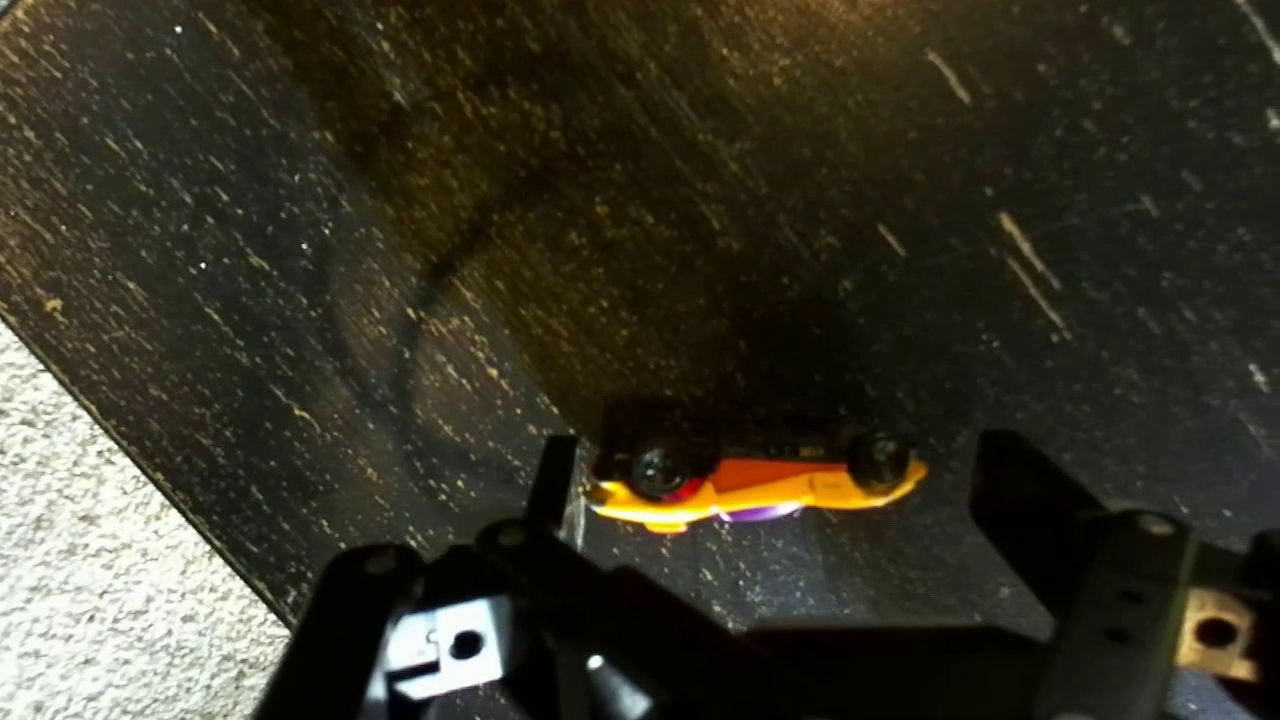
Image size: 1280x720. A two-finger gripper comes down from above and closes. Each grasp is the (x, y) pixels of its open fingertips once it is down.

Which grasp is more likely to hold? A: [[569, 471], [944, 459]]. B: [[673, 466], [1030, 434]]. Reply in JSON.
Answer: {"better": "A", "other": "finger_hits_object"}

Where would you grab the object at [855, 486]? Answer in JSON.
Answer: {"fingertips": [[755, 384], [757, 534]]}

